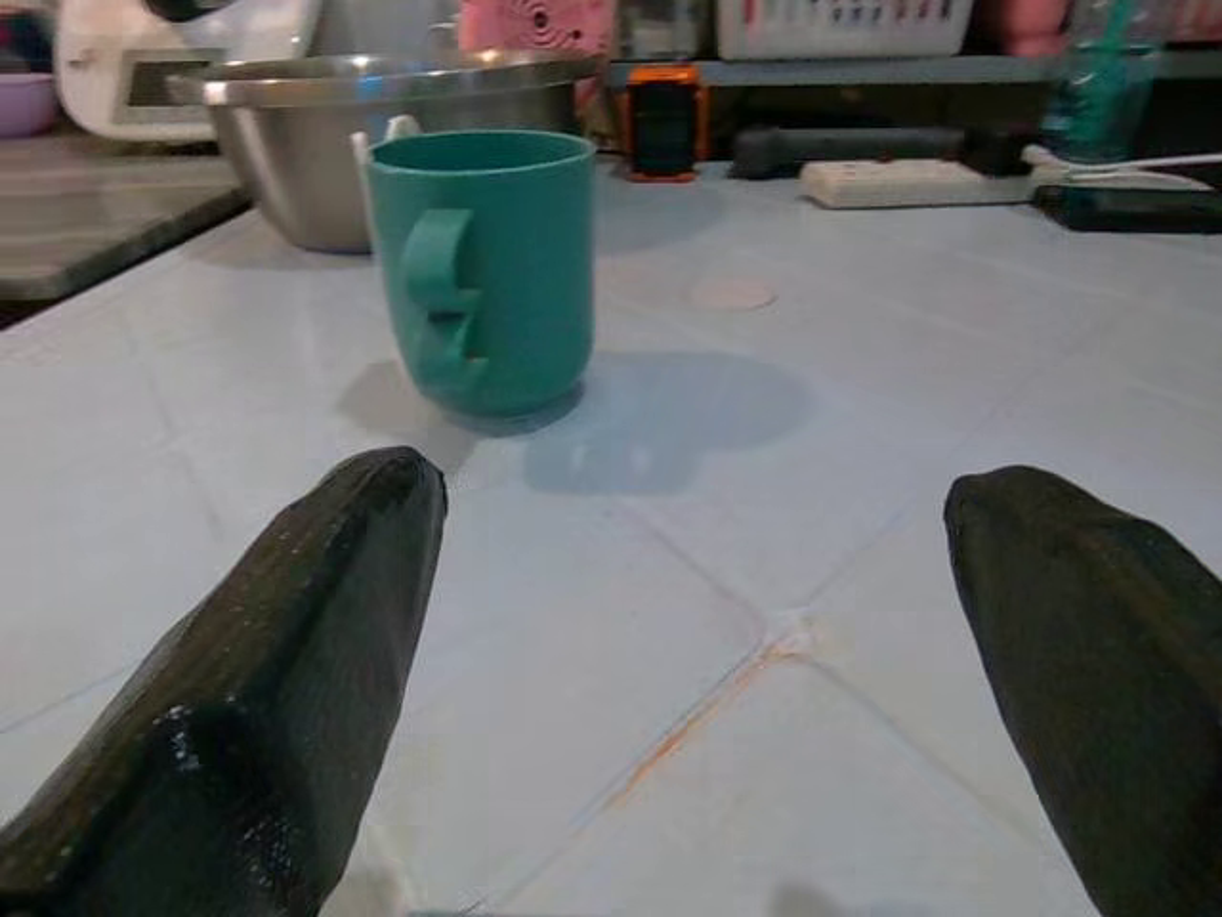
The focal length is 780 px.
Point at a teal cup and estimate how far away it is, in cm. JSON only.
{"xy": [482, 214], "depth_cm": 24.2}
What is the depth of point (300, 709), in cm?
6.2
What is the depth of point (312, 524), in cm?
7.5
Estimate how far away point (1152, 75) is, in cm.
60.7
